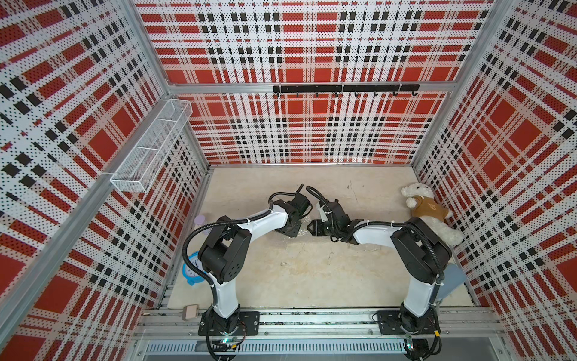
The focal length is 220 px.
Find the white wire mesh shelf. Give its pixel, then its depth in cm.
(160, 135), 81.5 cm
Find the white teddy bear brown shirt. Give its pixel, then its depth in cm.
(420, 198), 98.0 cm
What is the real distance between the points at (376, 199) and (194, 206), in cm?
91.1
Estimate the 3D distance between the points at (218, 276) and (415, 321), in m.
0.575
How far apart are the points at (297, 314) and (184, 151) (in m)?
0.884
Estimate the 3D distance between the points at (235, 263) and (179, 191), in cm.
69.6
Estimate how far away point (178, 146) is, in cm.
101.7
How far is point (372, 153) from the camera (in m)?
1.240
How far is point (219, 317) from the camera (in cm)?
63.1
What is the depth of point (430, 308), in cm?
64.6
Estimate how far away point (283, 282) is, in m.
0.844
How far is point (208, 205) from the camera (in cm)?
107.5
